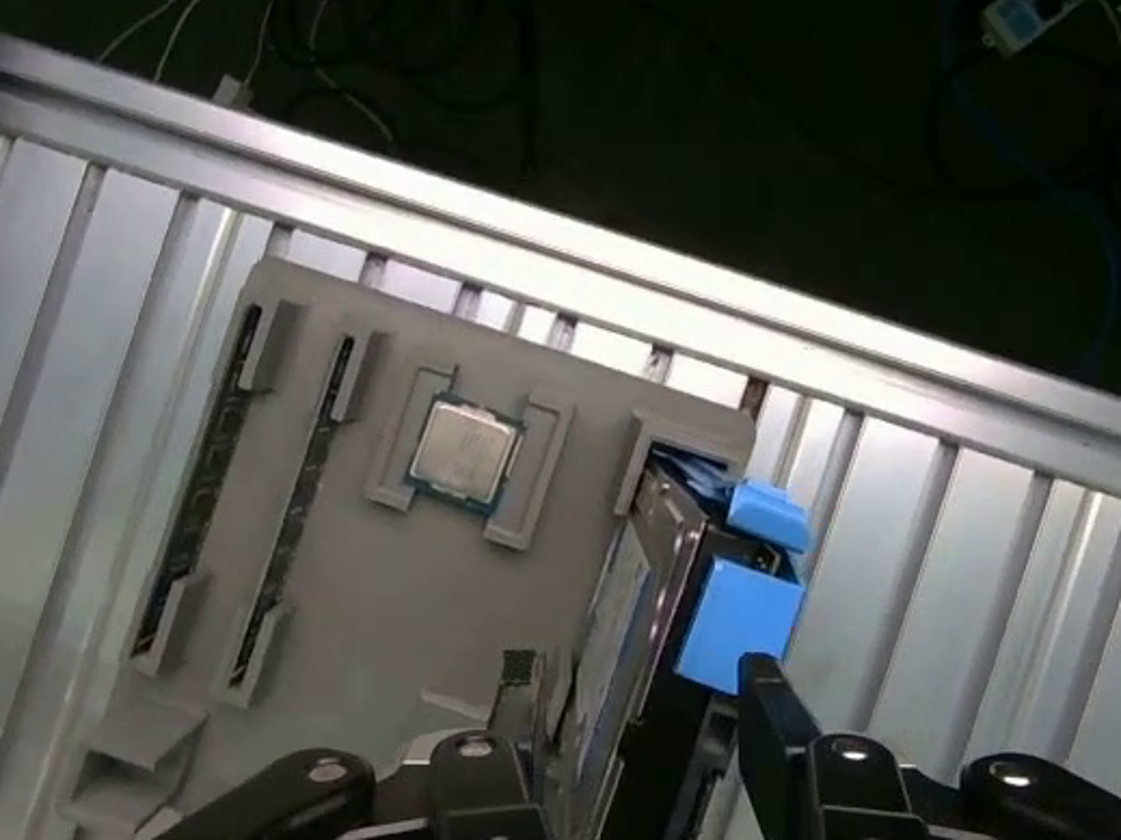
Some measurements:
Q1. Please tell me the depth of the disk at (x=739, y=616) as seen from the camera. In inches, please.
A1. 7 in

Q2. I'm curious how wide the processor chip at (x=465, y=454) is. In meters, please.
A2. 0.03 m

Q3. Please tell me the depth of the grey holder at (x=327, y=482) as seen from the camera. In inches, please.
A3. 13 in

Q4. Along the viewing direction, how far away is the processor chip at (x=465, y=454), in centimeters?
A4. 32 cm

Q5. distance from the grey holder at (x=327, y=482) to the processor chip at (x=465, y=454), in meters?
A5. 0.06 m

